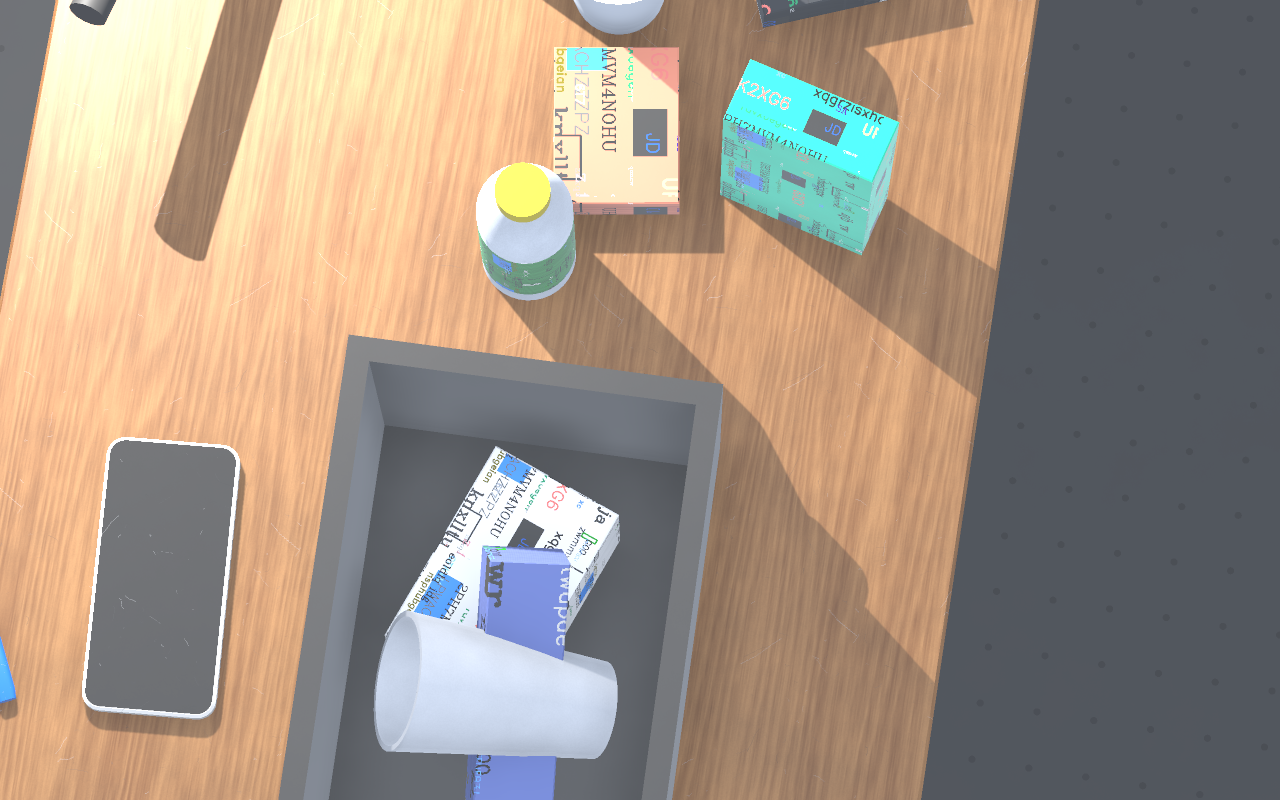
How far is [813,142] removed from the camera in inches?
116.32

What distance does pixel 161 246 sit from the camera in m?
3.117

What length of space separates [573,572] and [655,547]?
0.305 feet

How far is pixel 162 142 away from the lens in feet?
10.268

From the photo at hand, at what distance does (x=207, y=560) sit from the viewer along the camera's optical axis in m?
3.072

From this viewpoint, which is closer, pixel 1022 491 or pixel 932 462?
pixel 932 462

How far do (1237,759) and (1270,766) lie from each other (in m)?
0.023

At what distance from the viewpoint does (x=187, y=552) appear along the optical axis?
3073 millimetres

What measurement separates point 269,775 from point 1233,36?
1095 mm

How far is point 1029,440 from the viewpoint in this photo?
3.778 m

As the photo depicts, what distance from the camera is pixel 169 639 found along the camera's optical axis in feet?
10.047

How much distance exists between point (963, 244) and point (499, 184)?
297 mm

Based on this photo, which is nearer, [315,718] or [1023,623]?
[315,718]

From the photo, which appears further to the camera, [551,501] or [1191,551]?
[1191,551]

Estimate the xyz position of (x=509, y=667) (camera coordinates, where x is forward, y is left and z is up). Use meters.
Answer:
(2.920, 0.069, -0.141)

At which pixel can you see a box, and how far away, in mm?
(618, 128), 3103 mm

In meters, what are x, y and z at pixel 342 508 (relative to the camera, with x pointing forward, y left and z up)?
(2.913, 0.156, -0.057)

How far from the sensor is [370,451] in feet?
9.902
